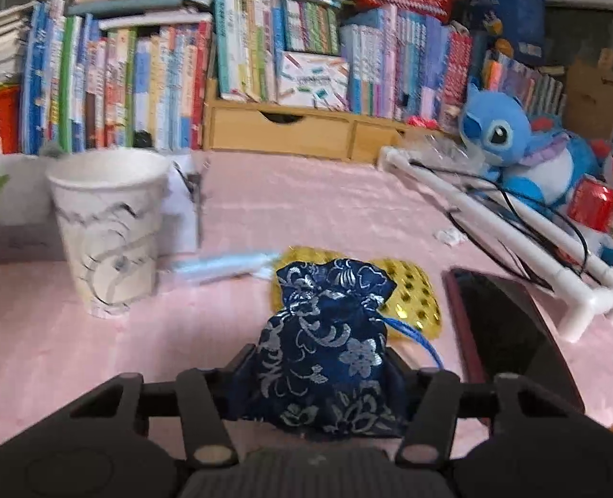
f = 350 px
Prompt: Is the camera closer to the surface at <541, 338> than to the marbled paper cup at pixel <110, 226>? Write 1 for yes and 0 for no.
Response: 0

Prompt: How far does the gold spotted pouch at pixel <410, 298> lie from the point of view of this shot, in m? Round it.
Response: approximately 0.21 m

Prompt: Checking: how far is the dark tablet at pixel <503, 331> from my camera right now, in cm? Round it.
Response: approximately 22 cm

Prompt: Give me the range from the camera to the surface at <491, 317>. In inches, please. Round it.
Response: approximately 9 in

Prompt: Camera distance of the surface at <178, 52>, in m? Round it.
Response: approximately 0.52 m

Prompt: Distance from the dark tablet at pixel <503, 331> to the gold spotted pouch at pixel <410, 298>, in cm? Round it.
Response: approximately 8 cm

